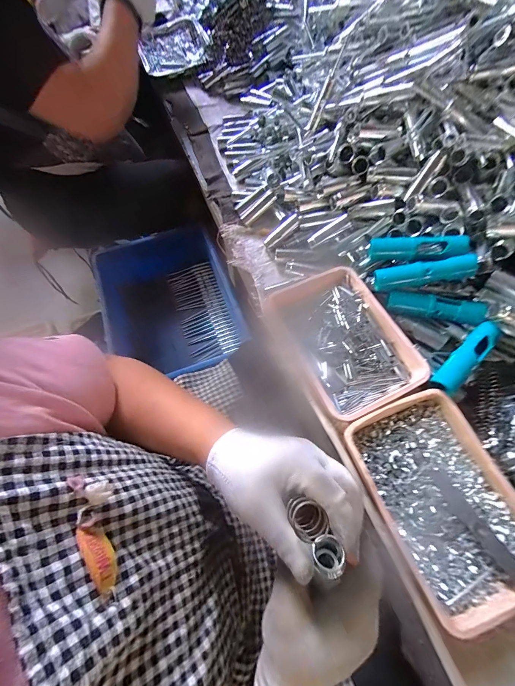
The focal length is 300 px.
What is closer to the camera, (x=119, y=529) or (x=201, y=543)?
(x=119, y=529)

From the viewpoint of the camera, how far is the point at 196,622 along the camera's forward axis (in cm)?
22.6

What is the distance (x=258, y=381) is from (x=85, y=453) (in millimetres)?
309

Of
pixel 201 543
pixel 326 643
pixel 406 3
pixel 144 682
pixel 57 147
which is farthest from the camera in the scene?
pixel 57 147

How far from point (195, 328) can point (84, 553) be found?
2.132ft

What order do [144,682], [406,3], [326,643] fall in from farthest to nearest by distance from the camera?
[406,3]
[326,643]
[144,682]

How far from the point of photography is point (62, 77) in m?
0.509

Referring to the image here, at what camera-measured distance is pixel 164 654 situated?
0.197m

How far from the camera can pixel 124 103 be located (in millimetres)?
617

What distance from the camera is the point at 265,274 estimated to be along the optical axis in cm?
48.3

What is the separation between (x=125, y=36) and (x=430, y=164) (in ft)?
1.890

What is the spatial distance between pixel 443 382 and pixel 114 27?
82.6 centimetres

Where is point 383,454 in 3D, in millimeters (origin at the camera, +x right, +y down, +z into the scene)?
(147, 130, 344)

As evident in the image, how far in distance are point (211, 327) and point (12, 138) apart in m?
0.607

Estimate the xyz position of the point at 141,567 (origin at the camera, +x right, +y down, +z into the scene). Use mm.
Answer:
(-81, 157, 206)

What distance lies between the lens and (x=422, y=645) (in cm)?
28.8

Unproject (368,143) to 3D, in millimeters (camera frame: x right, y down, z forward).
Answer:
(173, -311, 461)

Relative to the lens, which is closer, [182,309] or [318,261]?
[318,261]

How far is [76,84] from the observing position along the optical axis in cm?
52.6

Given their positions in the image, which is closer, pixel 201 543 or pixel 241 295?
pixel 201 543

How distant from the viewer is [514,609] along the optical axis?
0.267 metres

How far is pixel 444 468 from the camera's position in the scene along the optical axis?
33.9cm

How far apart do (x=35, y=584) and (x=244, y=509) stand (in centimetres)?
12.6
